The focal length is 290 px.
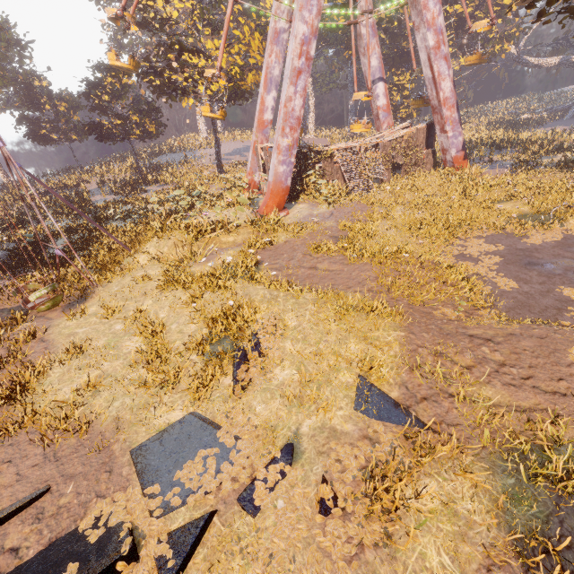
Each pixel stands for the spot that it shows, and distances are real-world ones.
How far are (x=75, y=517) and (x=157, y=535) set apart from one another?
1580 mm

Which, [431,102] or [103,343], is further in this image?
[431,102]

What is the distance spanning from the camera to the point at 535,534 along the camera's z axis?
3.67 meters

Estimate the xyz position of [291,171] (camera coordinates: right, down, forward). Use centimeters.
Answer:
(26, -740, 1844)

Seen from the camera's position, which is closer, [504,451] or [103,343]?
[504,451]

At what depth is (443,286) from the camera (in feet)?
31.3

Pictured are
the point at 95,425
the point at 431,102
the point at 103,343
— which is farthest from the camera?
the point at 431,102

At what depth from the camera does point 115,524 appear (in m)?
4.54

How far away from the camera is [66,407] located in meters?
6.89

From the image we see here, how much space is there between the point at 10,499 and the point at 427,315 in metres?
10.1

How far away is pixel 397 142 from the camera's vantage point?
2252cm

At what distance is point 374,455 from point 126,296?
428 inches

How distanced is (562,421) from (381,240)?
8.79 m

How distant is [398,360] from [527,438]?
2483mm

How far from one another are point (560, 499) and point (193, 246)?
14627 mm

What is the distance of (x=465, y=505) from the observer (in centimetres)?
410

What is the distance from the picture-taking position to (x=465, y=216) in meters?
14.5

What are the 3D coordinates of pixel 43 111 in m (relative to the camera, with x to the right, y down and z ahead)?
(-29.75, -21.42, 35.06)

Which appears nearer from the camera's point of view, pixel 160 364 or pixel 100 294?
pixel 160 364

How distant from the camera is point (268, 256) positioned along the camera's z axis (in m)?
13.0

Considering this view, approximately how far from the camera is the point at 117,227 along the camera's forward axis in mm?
19266

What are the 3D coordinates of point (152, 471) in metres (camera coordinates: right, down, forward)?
(-2.46, 3.39, 5.27)

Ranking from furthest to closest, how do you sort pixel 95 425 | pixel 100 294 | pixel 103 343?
pixel 100 294 → pixel 103 343 → pixel 95 425
